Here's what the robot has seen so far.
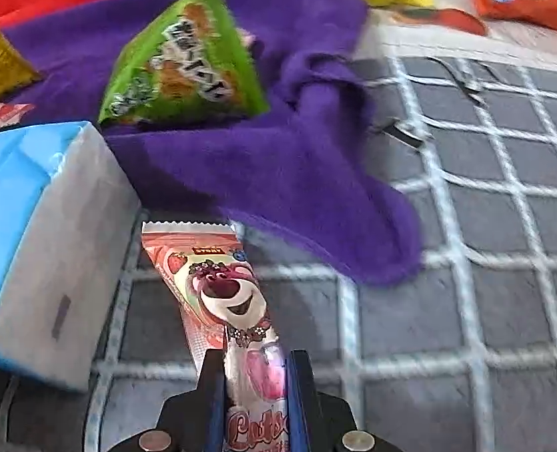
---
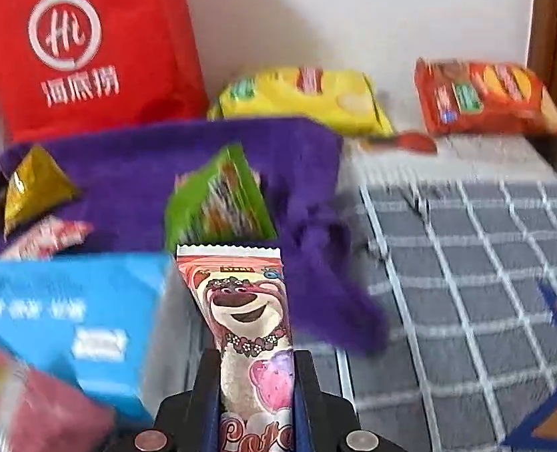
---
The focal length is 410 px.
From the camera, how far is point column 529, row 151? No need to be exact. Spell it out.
forty-one centimetres

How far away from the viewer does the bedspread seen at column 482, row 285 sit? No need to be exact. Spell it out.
twenty-five centimetres

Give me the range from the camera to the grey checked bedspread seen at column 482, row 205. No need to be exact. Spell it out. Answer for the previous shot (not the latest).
sixteen centimetres

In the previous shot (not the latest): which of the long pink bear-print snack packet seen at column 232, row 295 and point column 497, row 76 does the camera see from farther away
point column 497, row 76

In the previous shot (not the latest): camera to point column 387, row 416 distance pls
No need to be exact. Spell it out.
eleven centimetres

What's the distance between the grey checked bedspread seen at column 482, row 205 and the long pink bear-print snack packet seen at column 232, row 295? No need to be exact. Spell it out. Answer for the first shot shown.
eleven centimetres

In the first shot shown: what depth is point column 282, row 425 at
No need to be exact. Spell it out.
ten centimetres

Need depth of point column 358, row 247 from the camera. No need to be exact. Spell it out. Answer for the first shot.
fourteen centimetres

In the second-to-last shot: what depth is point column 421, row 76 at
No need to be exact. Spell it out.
twenty-one centimetres

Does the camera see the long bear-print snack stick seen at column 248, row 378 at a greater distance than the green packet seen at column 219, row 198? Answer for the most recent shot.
no

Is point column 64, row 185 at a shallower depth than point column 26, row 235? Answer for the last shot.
no

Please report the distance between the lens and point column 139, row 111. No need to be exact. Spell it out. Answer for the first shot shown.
sixteen centimetres

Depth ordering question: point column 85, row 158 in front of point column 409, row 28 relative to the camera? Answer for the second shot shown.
yes

